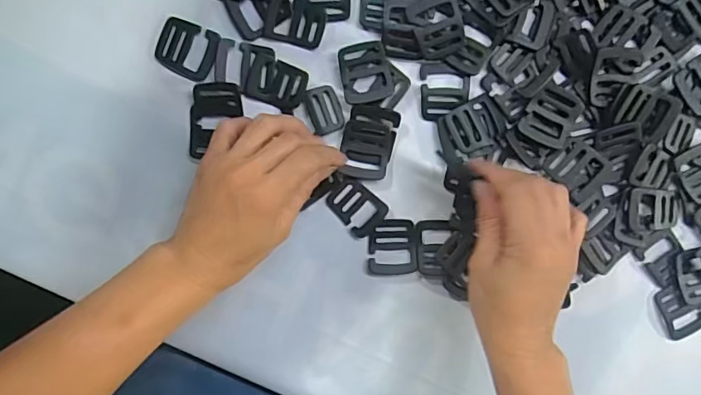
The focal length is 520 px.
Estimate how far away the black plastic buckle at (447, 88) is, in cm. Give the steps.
Endpoints: (436, 61), (436, 120)
True size ≈ 4.5 cm
Size in pixels = 120 - 61 = 59 px
Distance = focal length * true size / size in pixels = 520 * 4.5 / 59 = 39.7 cm
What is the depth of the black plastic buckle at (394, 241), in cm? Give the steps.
Endpoints: (391, 219), (391, 275)
True size ≈ 4.4 cm
Size in pixels = 275 - 219 = 56 px
Distance = focal length * true size / size in pixels = 520 * 4.4 / 56 = 40.9 cm
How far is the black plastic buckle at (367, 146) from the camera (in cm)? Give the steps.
Endpoints: (372, 121), (359, 179)
True size ≈ 4.5 cm
Size in pixels = sqrt((372 - 359)^2 + (179 - 121)^2) = 59 px
Distance = focal length * true size / size in pixels = 520 * 4.5 / 59 = 39.7 cm
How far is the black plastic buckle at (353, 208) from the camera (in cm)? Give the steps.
Endpoints: (335, 186), (377, 225)
True size ≈ 4.5 cm
Size in pixels = sqrt((377 - 335)^2 + (225 - 186)^2) = 57 px
Distance = focal length * true size / size in pixels = 520 * 4.5 / 57 = 41.1 cm
